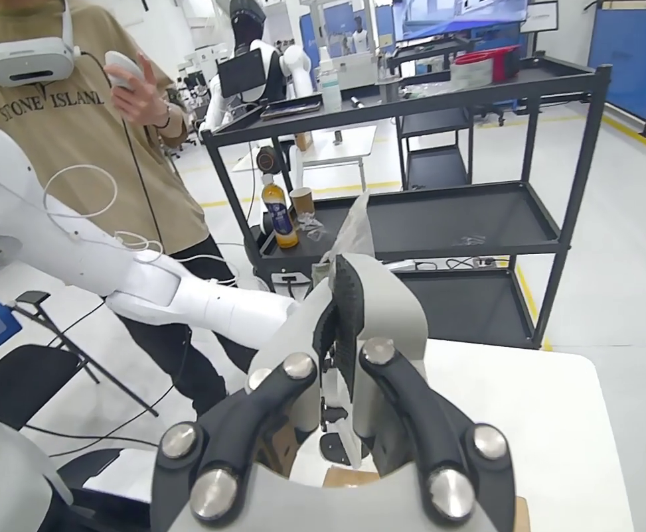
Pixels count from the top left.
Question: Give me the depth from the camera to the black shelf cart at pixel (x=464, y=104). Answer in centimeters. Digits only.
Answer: 55.2

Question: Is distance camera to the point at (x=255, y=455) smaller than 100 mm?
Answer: Yes.

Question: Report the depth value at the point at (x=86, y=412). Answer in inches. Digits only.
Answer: 55.8

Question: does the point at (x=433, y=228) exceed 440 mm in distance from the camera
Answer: Yes.

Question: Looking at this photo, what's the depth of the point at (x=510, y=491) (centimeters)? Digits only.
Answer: 5.9

